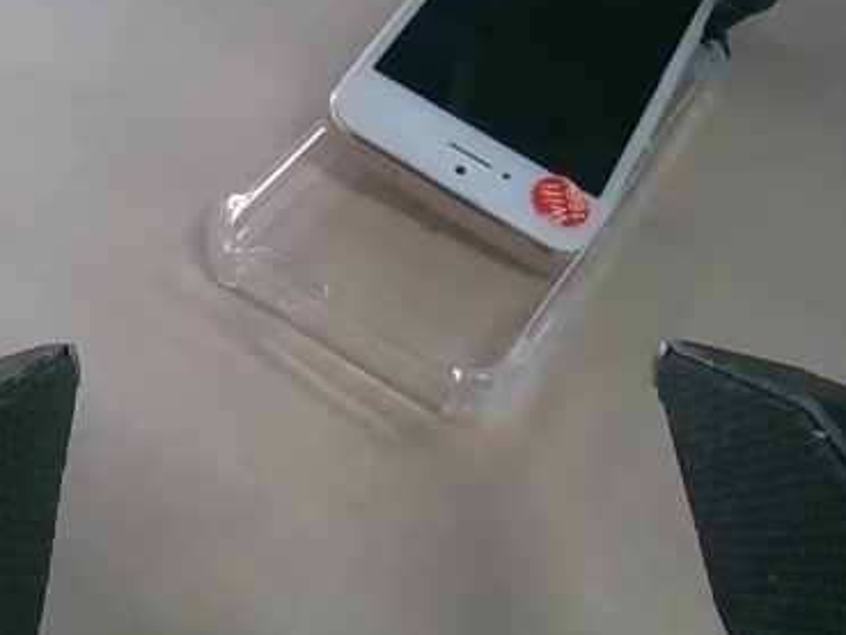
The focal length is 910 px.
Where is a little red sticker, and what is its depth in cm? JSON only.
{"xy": [558, 198], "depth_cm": 15.5}
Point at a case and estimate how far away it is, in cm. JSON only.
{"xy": [416, 303], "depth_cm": 15.3}
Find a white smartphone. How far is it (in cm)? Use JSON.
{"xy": [517, 83], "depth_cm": 16.9}
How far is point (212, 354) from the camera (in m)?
0.142
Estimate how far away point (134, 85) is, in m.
0.166
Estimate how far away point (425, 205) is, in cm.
16.3
